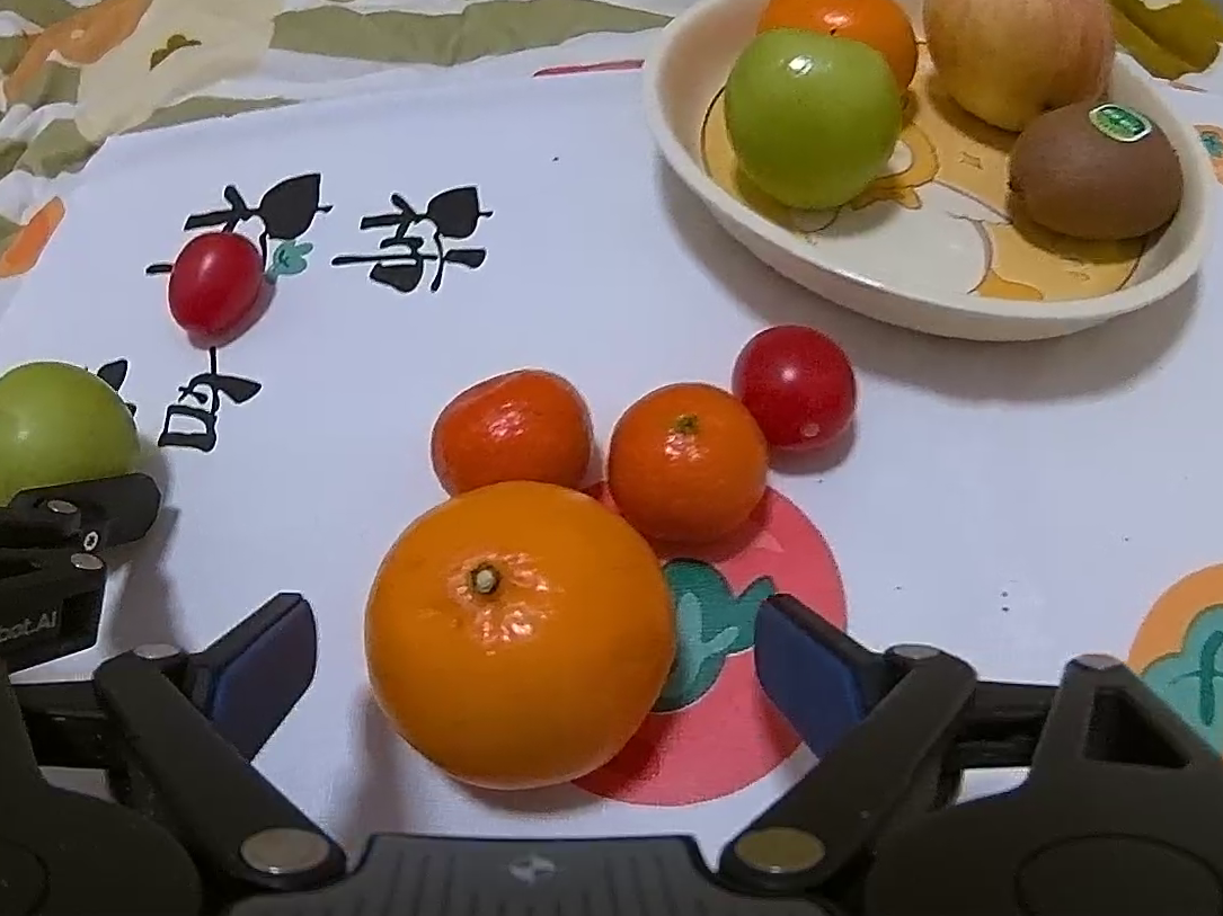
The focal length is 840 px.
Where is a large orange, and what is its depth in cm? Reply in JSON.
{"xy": [519, 612], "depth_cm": 11.8}
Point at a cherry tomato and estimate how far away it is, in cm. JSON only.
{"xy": [795, 379], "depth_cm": 19.1}
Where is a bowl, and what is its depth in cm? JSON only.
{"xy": [932, 256], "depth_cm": 23.2}
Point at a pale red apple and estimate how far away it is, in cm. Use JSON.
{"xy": [1020, 37], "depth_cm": 22.1}
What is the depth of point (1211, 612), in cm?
15.6
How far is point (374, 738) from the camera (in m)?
0.179
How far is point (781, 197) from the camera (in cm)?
23.9
